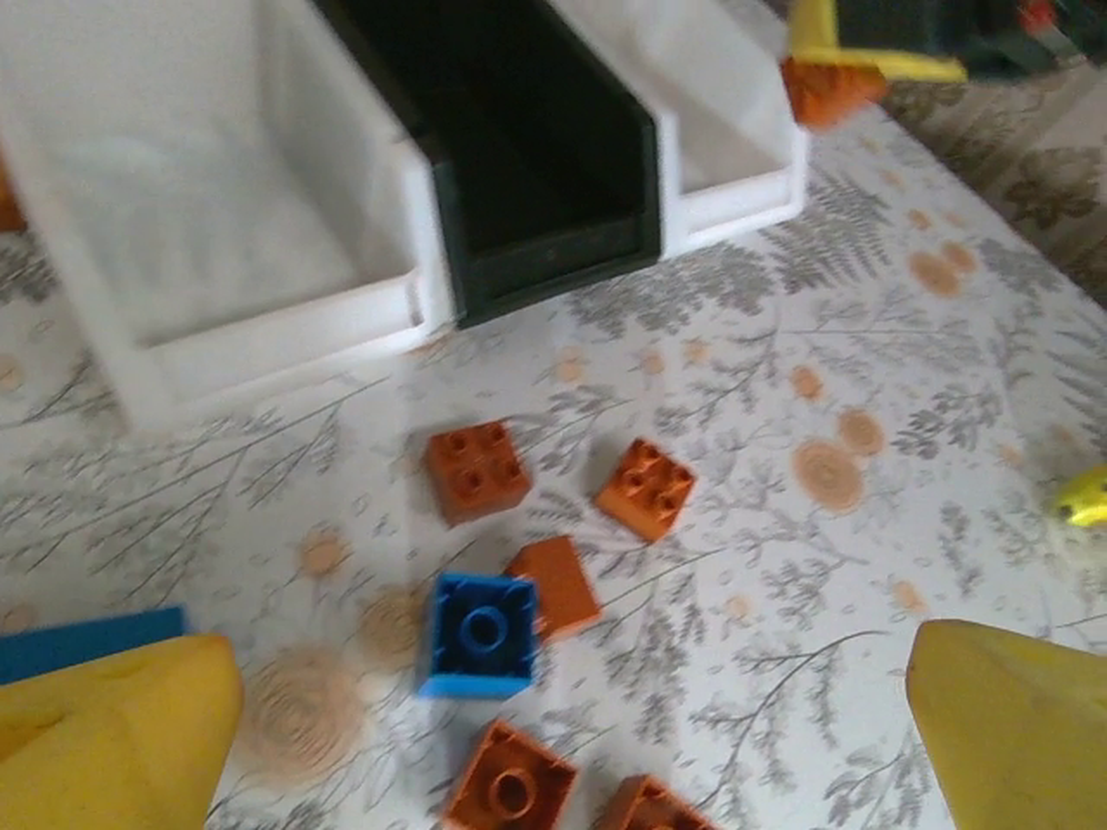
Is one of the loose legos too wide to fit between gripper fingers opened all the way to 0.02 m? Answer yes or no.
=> Yes.
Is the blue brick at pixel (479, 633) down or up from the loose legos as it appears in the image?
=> down
